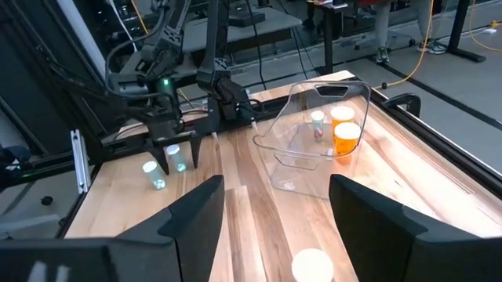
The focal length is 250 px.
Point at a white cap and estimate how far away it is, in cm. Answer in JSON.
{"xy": [312, 269], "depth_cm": 27.9}
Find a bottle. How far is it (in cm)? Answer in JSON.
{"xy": [173, 149], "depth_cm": 54.2}
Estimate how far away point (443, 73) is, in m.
2.40
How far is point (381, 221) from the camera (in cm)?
6.9
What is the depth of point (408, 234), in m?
0.06
